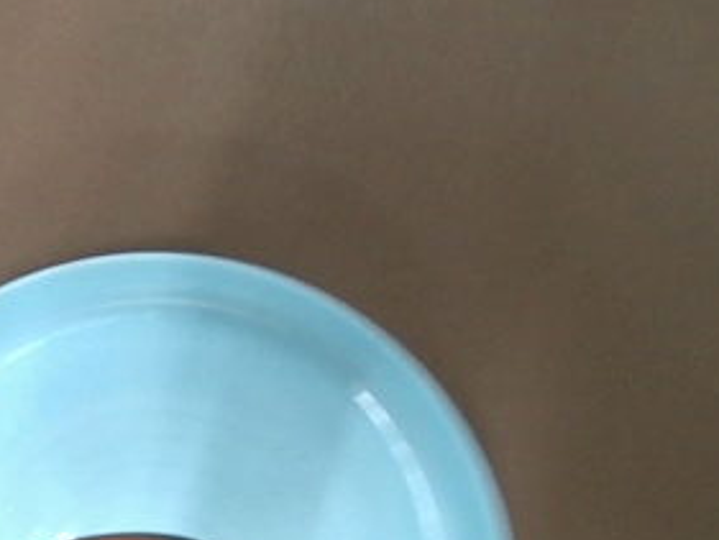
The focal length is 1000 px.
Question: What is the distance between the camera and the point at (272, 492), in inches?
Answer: Roughly 10.3 inches from the viewpoint.

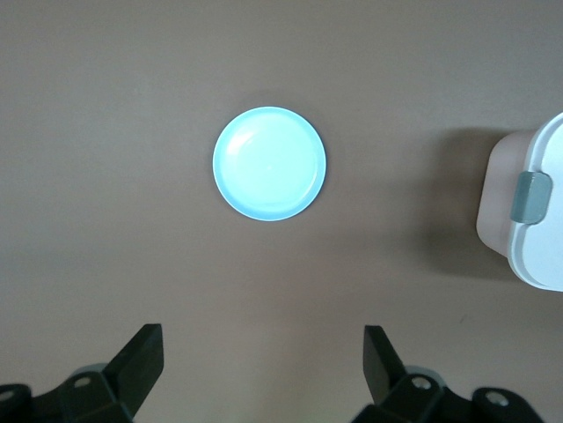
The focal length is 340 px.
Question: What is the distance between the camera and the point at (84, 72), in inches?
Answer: Roughly 21.8 inches from the viewpoint.

